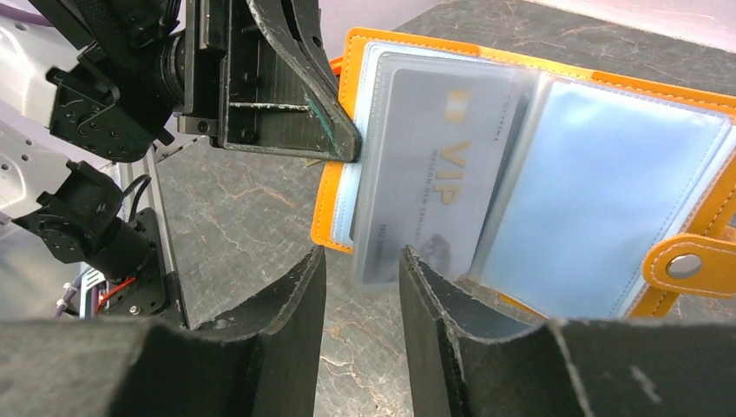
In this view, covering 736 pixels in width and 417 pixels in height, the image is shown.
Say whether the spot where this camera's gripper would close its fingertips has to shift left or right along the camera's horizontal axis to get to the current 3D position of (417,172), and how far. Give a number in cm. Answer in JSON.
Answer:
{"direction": "right", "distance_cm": 2.2}

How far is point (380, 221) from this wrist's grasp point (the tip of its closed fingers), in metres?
0.01

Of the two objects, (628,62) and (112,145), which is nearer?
(112,145)

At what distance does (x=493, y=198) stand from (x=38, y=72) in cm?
30.0

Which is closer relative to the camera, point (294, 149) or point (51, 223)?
point (294, 149)

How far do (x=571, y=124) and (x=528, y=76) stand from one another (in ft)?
0.08

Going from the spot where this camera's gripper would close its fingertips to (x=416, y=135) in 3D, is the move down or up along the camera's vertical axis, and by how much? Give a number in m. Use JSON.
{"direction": "up", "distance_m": 0.045}

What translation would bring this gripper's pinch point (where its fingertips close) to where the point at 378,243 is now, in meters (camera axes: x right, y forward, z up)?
(0.007, 0.008, 0.003)

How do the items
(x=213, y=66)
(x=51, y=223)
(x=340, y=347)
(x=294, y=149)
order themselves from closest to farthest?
1. (x=294, y=149)
2. (x=213, y=66)
3. (x=340, y=347)
4. (x=51, y=223)

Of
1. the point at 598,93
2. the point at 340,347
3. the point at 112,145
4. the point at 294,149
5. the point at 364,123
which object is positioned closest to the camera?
the point at 598,93

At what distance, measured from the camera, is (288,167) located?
540 millimetres

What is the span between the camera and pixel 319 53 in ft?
0.65

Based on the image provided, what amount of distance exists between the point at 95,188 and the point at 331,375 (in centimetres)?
32.0

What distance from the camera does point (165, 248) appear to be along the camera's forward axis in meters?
0.50

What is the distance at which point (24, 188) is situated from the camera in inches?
13.70

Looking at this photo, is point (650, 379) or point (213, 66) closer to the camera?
point (650, 379)

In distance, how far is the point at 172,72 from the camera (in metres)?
0.24

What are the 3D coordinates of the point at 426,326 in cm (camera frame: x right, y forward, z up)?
(1.5, 9.3, -2.9)

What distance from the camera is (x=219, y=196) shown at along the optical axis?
21.30 inches

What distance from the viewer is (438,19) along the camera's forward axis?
2.303 feet

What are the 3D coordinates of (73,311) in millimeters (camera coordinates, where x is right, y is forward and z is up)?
(-374, 474, -130)

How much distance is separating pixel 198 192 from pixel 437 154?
1.650ft

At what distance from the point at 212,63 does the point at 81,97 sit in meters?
0.12

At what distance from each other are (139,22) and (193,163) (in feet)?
1.38

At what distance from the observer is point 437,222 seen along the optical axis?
0.16 meters

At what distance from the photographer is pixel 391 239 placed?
158mm

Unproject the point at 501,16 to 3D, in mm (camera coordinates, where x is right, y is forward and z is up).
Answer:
(235, 647, 335)
